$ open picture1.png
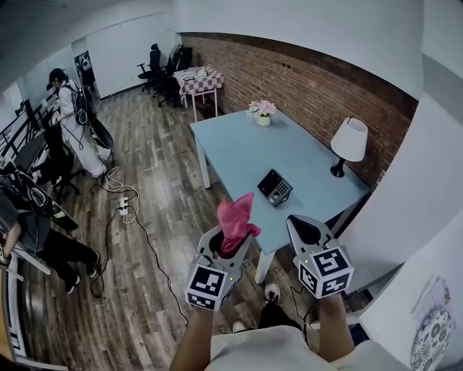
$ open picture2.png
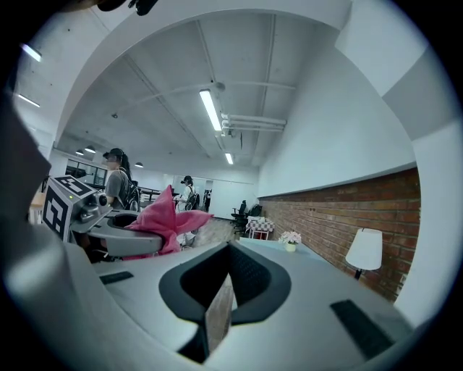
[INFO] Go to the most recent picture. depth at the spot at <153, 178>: 5.02 metres
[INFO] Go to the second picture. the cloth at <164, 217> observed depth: 0.15 metres
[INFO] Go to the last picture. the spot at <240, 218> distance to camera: 3.83 metres
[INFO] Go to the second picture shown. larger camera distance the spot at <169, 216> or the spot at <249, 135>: the spot at <249, 135>
